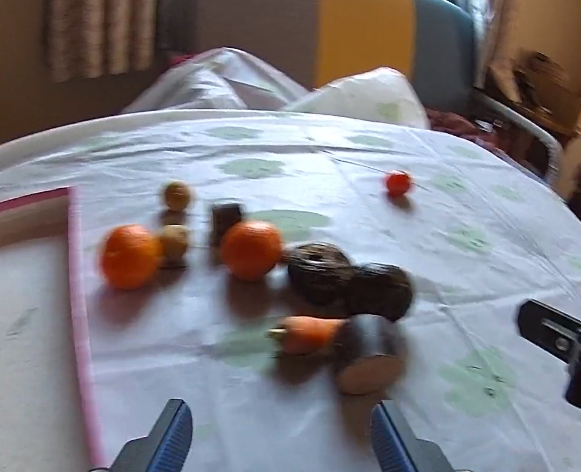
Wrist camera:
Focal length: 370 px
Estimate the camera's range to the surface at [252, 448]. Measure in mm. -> 144
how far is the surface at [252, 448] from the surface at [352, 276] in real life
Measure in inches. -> 4.4
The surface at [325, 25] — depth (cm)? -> 102.4
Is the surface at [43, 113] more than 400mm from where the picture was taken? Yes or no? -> Yes.
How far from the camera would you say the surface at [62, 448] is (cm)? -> 12.3
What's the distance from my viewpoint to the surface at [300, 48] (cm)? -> 102.8
